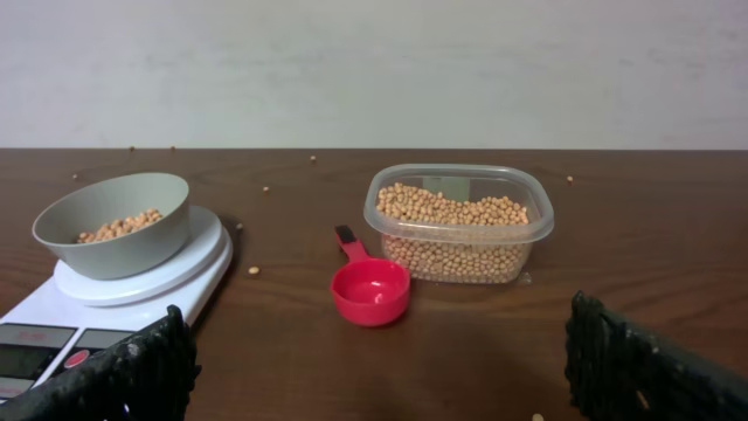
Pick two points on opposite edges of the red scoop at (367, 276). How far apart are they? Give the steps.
Actual size ~ 6.2 cm
Opposite edges: (335, 274), (409, 280)
Apparent size = sqrt((409 - 335)**2 + (280 - 274)**2) = 74 px
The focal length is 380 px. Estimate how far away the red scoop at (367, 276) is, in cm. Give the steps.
Distance = focal length * actual size / apparent size = 380 * 6.2 / 74 = 31.8 cm
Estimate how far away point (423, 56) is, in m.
0.544
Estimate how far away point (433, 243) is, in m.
0.314
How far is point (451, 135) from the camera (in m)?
0.601
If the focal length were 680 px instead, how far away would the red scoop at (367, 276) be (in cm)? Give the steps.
Distance = focal length * actual size / apparent size = 680 * 6.2 / 74 = 57.0 cm
